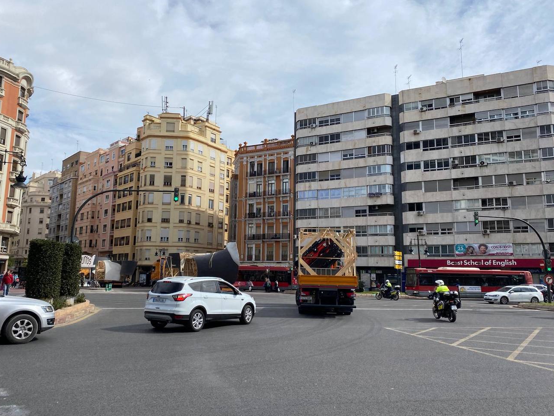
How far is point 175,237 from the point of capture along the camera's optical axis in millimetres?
64392

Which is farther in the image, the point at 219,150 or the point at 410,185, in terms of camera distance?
the point at 219,150

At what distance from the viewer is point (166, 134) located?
6702 cm

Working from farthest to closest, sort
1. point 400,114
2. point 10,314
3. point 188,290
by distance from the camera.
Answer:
point 400,114
point 188,290
point 10,314

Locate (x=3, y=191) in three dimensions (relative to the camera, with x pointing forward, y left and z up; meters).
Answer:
(45.37, 28.41, 1.75)

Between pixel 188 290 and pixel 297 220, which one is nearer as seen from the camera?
pixel 188 290

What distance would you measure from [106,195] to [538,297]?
67.2 m

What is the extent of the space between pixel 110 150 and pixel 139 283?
28791 millimetres

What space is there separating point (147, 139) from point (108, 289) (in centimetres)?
3067

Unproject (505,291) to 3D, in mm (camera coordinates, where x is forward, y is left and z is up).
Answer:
(34124, -17508, -6370)

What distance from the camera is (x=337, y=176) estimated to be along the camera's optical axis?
56975 millimetres

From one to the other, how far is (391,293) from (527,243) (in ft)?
72.3

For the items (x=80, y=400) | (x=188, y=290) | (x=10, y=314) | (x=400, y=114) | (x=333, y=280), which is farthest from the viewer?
(x=400, y=114)

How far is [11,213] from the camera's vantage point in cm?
4752

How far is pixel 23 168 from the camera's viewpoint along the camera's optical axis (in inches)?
726

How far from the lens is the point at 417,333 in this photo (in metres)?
13.2

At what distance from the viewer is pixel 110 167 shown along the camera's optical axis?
78.0m

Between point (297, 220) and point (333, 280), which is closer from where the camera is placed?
point (333, 280)

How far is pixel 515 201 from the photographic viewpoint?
48.1m

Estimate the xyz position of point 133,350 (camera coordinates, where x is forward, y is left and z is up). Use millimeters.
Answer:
(9075, 2962, -2947)

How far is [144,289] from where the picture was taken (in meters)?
51.1

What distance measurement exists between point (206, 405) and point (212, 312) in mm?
7647

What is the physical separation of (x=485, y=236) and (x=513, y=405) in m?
47.1
